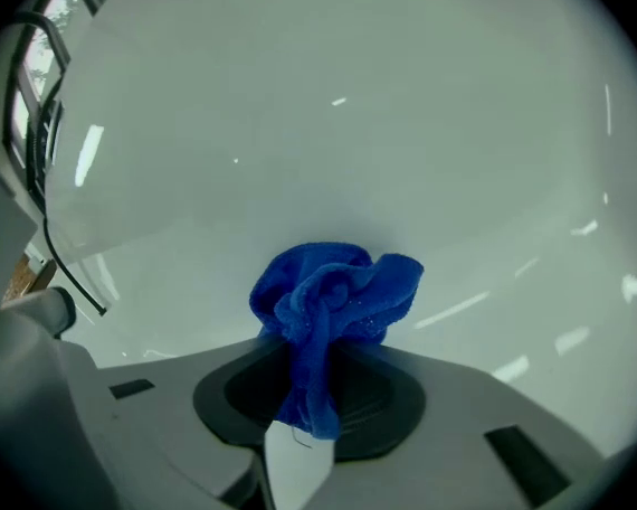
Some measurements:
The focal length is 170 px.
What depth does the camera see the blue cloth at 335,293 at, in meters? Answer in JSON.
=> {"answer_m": 0.09}
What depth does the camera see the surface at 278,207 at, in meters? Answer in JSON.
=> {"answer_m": 0.10}
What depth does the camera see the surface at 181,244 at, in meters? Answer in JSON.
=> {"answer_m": 0.11}
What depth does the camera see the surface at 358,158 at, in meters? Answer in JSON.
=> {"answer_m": 0.08}
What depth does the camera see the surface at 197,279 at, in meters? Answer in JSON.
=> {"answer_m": 0.13}
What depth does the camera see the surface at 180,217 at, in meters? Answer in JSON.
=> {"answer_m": 0.10}
